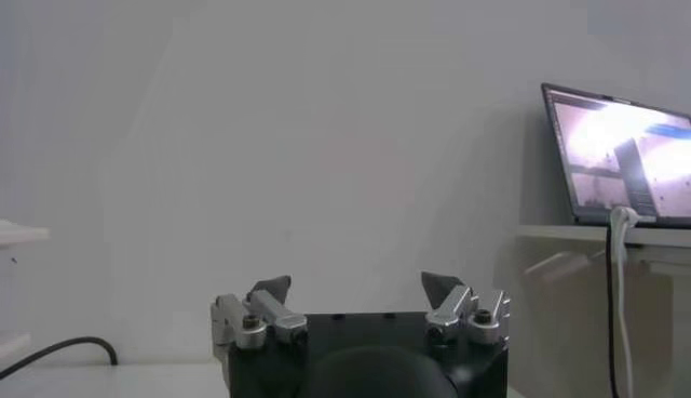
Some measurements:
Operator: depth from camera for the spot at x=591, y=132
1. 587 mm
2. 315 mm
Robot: 1
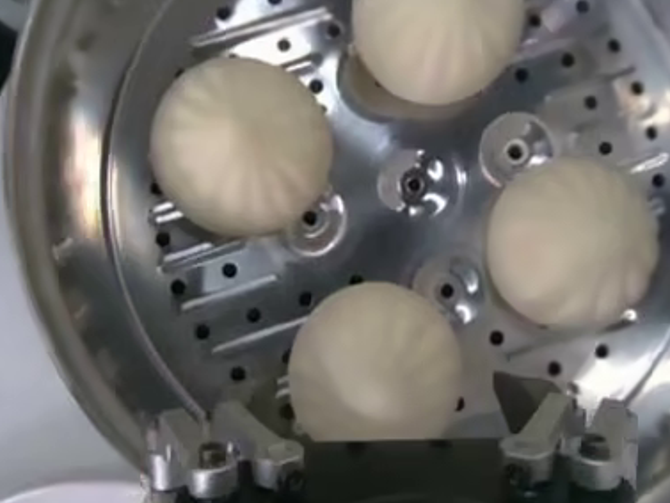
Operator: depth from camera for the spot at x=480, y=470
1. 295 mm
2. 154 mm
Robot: 2
